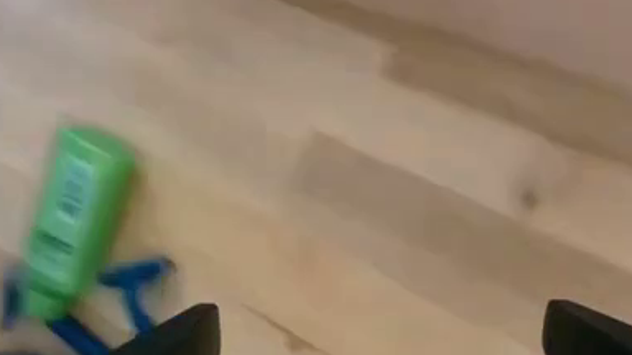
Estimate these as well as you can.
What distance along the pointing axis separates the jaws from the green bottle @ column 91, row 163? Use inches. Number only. 5.7
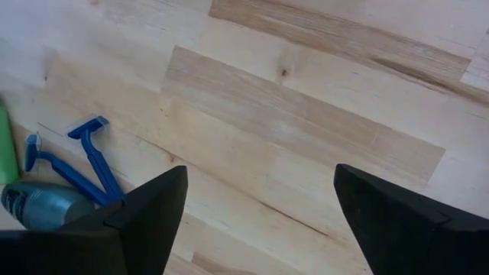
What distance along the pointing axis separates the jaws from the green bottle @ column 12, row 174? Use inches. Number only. 5.3
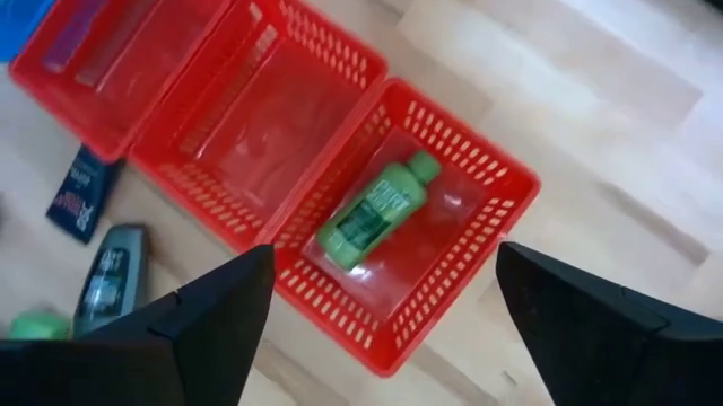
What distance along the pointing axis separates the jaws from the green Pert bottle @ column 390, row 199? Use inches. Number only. 5.6
